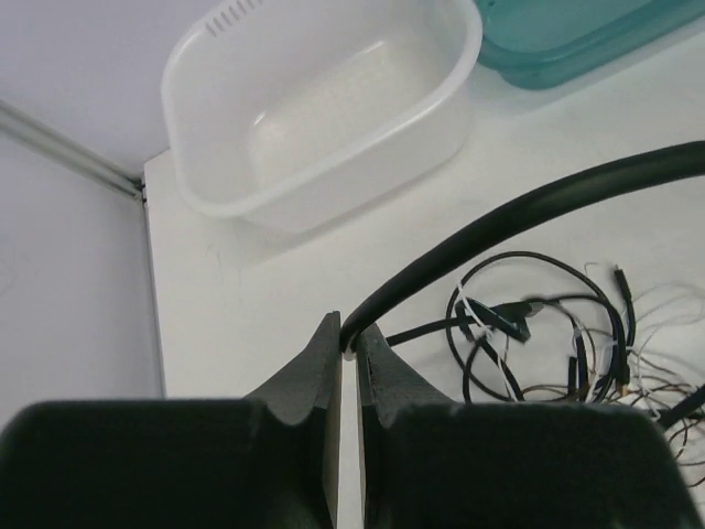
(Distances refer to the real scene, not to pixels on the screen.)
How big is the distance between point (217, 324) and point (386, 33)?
1.468 feet

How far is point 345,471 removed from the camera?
1.498ft

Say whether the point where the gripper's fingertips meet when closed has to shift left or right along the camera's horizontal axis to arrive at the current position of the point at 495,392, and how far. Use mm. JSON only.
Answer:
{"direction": "right", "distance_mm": 139}

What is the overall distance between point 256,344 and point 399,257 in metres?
0.209

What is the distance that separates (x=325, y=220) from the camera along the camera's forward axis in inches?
20.96

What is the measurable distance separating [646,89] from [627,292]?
22.2cm

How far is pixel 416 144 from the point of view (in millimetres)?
432

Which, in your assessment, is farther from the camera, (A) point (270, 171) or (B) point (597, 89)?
(A) point (270, 171)

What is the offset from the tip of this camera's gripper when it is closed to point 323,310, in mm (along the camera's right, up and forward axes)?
(-37, -29, 369)

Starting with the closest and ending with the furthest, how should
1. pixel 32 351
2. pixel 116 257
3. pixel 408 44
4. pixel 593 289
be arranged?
pixel 593 289
pixel 32 351
pixel 408 44
pixel 116 257

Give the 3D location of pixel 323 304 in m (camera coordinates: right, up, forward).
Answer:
(-0.038, -0.040, 0.521)

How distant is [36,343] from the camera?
1.654 ft

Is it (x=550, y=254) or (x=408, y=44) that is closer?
(x=550, y=254)

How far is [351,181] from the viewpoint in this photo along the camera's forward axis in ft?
1.474

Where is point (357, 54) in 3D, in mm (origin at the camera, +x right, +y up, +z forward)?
(3, 300, 596)

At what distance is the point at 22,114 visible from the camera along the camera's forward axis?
574mm

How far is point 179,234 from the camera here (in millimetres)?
645

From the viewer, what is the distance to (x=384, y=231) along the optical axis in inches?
20.33

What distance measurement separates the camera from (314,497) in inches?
2.59

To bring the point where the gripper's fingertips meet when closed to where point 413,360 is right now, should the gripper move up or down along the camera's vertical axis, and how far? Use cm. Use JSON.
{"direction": "down", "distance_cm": 7.9}

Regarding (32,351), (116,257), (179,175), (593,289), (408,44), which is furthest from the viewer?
(116,257)

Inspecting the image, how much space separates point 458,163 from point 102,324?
523 millimetres

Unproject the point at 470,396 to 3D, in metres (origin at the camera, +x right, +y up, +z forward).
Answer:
(0.115, -0.124, 0.430)

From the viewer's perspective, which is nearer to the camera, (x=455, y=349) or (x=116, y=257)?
(x=455, y=349)

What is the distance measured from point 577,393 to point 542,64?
0.319 metres

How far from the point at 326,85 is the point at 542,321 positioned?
0.427m

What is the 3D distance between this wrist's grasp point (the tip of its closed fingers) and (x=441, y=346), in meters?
0.326
